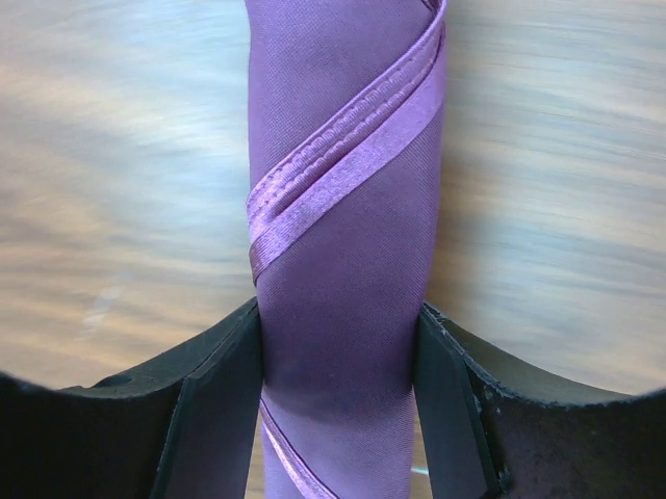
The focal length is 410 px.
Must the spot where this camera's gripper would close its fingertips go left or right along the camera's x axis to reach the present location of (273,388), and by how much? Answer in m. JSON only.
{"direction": "left", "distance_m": 0.020}

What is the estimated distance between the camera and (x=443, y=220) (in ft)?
0.444

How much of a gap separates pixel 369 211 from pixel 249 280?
2.63 inches

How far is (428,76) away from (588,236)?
74 millimetres

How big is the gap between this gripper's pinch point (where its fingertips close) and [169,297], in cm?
7.2

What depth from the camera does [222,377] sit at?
9.1 centimetres

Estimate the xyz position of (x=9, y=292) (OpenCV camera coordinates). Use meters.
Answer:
(-0.148, 0.016, 0.181)

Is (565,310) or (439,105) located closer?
(439,105)

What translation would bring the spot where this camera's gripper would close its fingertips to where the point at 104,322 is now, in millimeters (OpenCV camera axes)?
(-103, 12, 29)

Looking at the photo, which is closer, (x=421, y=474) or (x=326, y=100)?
(x=326, y=100)

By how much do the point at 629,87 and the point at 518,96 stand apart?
0.029 metres

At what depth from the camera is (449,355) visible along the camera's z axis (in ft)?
0.305

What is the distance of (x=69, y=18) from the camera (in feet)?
0.420

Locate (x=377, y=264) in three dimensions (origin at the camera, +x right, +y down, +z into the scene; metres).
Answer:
(0.010, 0.002, 0.115)

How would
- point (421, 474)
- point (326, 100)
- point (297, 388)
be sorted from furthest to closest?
point (421, 474) > point (297, 388) > point (326, 100)

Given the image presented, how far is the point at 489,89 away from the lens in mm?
118

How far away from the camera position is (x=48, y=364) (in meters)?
0.196

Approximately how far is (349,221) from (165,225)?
80 millimetres

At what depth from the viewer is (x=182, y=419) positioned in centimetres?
6.9

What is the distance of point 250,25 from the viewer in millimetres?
111

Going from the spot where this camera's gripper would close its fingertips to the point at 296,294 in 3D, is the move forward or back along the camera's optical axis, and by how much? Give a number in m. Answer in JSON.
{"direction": "back", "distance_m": 0.033}

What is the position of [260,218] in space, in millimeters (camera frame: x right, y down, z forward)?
(-23, -10, 115)

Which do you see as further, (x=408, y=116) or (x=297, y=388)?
(x=297, y=388)

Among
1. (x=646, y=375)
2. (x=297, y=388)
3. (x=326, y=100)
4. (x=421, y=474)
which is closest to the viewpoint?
(x=326, y=100)

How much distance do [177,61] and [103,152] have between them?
0.146 ft

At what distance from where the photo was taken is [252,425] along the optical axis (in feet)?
0.398

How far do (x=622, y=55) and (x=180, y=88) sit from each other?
130 millimetres
